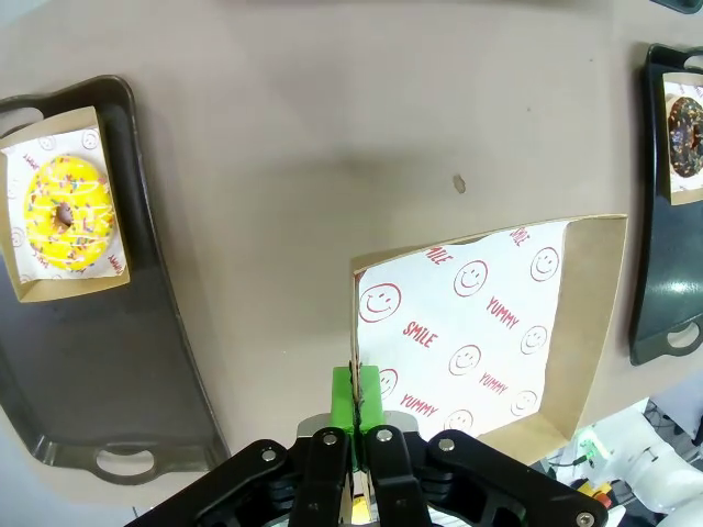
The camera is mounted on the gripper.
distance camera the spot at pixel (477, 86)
12.0 inches.

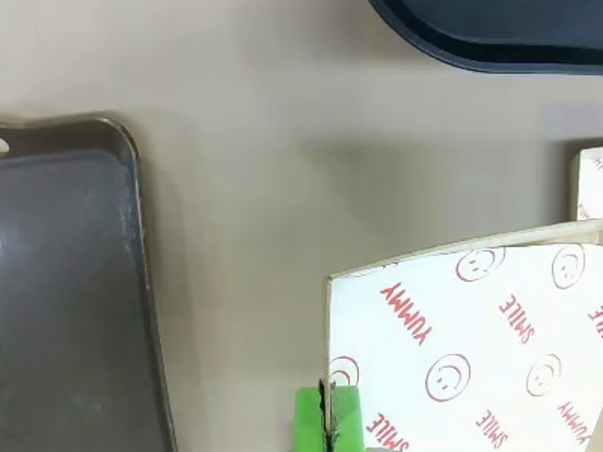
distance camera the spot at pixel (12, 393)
14.6 inches.

